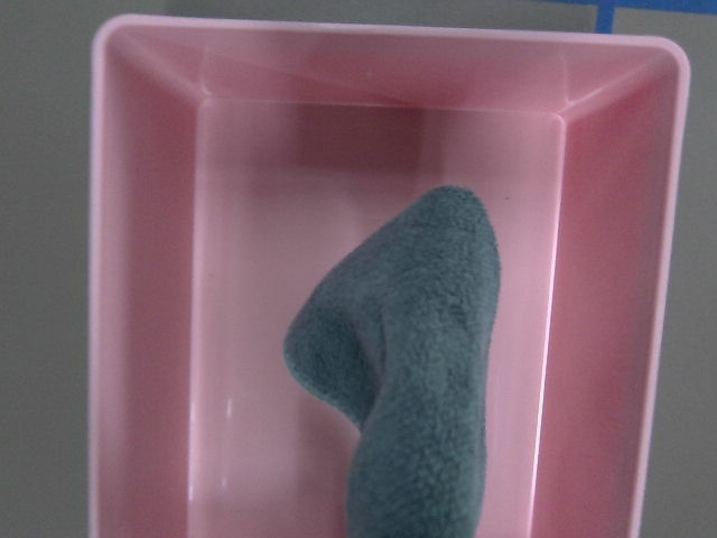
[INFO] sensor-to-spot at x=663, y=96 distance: 22.5 centimetres.
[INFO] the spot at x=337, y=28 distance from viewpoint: 21.4 centimetres.
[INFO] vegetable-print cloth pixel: No vegetable-print cloth in view.
